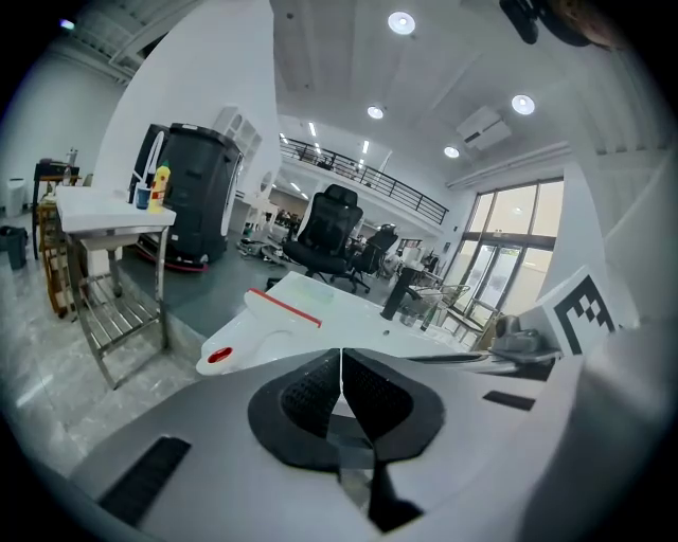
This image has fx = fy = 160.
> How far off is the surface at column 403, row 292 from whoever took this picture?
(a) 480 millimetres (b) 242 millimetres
a
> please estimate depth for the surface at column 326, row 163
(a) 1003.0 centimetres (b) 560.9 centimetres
b
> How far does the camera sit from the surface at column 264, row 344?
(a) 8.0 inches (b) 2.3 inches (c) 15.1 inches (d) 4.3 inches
a
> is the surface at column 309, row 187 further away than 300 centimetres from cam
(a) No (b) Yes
b
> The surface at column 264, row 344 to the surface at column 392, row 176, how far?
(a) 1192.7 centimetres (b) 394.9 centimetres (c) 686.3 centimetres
c
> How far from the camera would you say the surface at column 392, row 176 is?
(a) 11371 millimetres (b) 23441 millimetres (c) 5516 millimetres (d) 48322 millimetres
c
